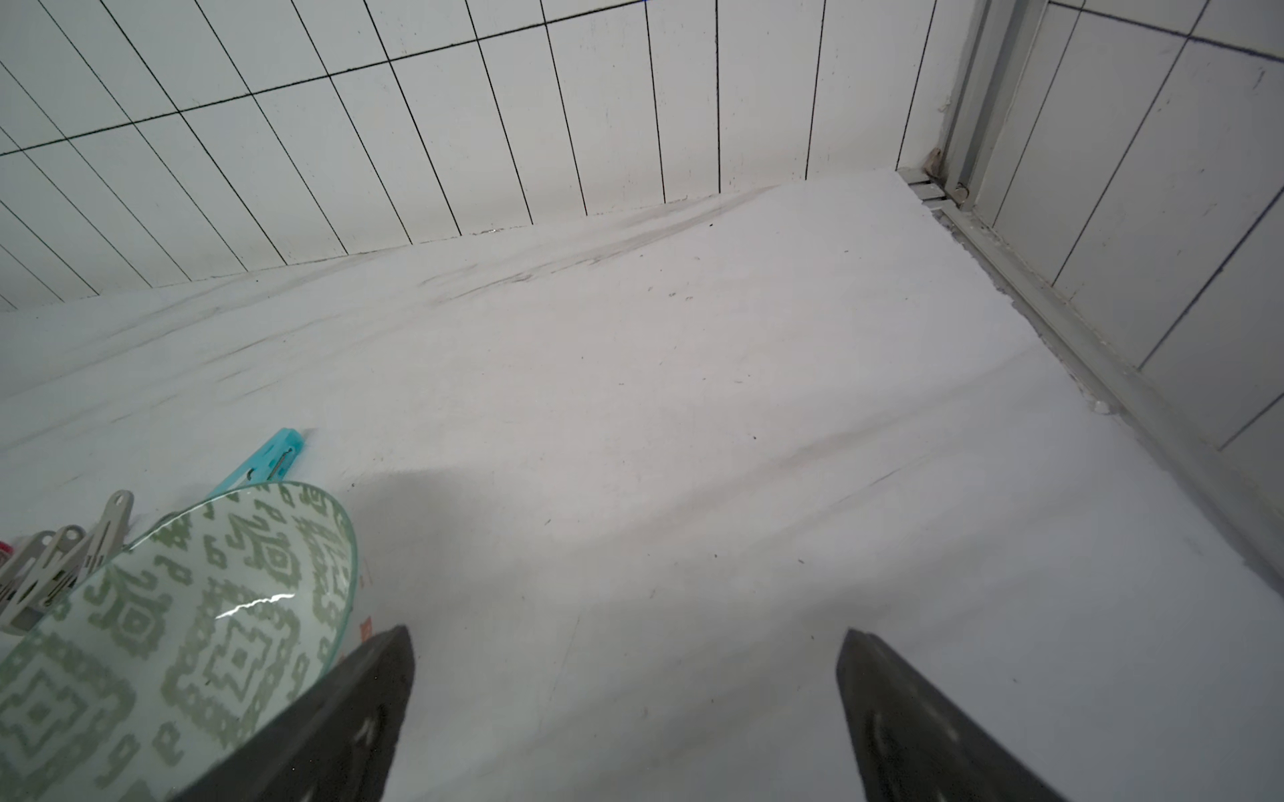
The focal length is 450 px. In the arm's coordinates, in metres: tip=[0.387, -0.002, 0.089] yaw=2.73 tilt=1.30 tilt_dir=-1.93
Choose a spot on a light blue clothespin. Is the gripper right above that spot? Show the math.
Light blue clothespin: at (269, 463)
Where the gripper would land: (664, 750)
Gap right in the image ~ -0.216 m
Gap up in the image ~ 0.126 m
Image right, in the arm's axes = (cos(yaw), sin(yaw)) = (cos(2.73), sin(2.73)) = (-0.916, 0.400)
Image up, in the arm's axes = (-sin(yaw), cos(yaw)) = (-0.400, -0.916)
Move = gap right * image right + gap up * image up = -0.216 * (-0.916, 0.400) + 0.126 * (-0.400, -0.916) = (0.147, -0.202) m
Target = tip + move = (0.387, -0.002) + (0.147, -0.202) = (0.534, -0.204) m
Length of the move = sqrt(0.147**2 + (-0.202)**2) = 0.250 m
Lined up (within 0.02 m)? 0.250 >= 0.02, so no
